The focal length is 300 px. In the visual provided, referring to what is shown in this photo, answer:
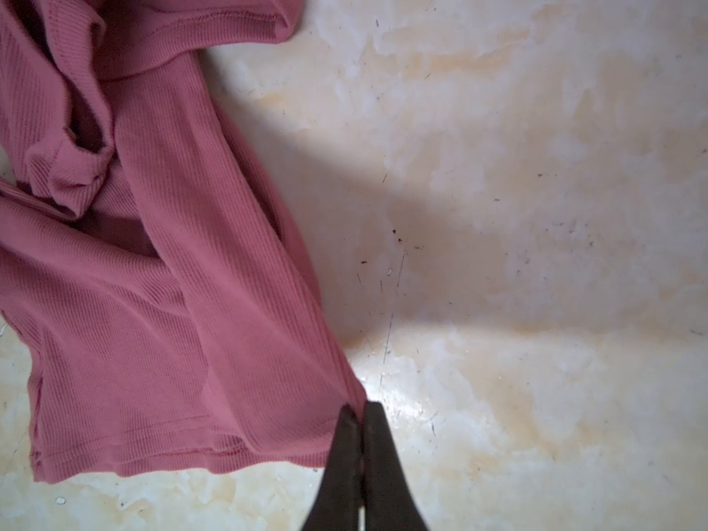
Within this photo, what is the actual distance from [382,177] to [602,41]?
0.12m

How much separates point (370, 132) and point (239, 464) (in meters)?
0.19

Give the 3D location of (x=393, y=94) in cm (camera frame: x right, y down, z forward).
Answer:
(2.1, -8.4, 15.4)

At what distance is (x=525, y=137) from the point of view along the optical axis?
14.5 cm

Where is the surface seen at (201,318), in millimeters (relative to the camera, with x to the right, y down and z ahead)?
(-71, 23, 141)

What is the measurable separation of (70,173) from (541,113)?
0.797 feet

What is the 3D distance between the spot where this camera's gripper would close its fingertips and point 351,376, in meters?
0.01

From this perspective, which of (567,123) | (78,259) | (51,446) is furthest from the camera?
(51,446)

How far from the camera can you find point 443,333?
159 mm

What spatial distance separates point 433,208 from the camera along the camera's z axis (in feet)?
0.51

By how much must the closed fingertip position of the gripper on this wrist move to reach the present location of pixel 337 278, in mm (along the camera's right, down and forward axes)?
(-10, -42, 71)

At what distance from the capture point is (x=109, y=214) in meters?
0.17

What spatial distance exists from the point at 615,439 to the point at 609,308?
6.3cm

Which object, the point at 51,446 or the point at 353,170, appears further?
the point at 51,446

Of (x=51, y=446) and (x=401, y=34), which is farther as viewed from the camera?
(x=51, y=446)

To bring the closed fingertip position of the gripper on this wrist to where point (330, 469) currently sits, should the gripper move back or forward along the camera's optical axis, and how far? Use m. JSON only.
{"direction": "back", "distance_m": 0.026}

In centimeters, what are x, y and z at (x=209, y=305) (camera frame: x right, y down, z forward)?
(-6.6, 1.7, 13.9)

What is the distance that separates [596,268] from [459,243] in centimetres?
6.7

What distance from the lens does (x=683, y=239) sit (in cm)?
13.7

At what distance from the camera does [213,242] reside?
138 mm

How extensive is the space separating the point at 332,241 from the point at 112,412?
0.17 m

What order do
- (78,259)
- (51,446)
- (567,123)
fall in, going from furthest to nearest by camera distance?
(51,446) → (78,259) → (567,123)

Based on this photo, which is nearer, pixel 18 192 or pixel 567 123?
pixel 567 123

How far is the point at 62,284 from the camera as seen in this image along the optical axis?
6.89 inches

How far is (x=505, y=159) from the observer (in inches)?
5.81

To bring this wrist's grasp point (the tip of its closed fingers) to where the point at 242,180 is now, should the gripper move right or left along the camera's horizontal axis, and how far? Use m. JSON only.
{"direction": "left", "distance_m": 0.055}

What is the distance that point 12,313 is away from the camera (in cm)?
18.3
